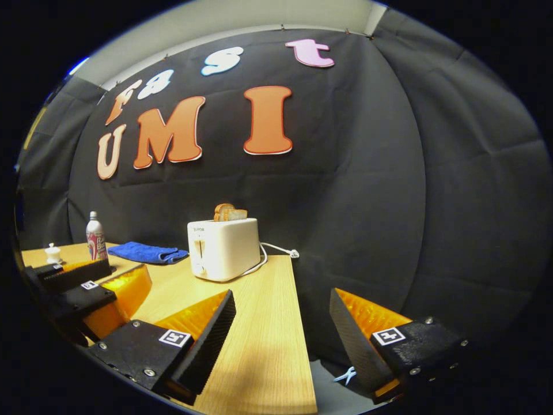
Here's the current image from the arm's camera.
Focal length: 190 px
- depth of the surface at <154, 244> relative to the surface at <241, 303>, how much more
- ~0.35 m
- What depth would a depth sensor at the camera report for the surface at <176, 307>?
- ~0.26 m
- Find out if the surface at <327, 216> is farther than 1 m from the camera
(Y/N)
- N
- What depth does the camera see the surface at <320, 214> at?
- ~0.60 m
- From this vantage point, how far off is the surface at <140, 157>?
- ~0.58 m
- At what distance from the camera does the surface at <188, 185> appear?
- ~0.60 m
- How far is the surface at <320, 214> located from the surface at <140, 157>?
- ~0.75 m
